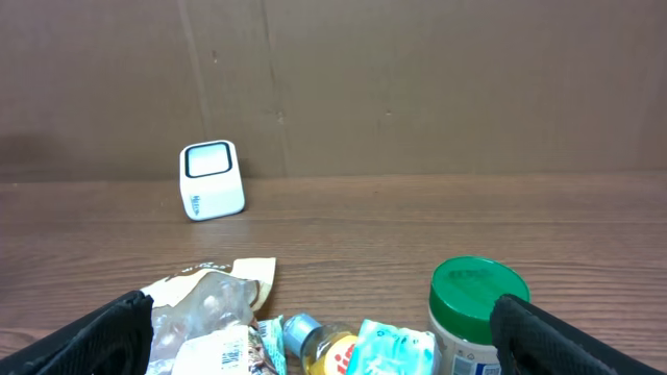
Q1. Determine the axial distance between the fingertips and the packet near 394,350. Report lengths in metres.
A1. 0.077

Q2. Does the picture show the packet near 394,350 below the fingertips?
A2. yes

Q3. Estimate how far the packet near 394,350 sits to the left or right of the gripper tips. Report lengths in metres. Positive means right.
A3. +0.040

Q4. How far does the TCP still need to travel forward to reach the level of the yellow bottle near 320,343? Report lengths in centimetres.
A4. 11.4

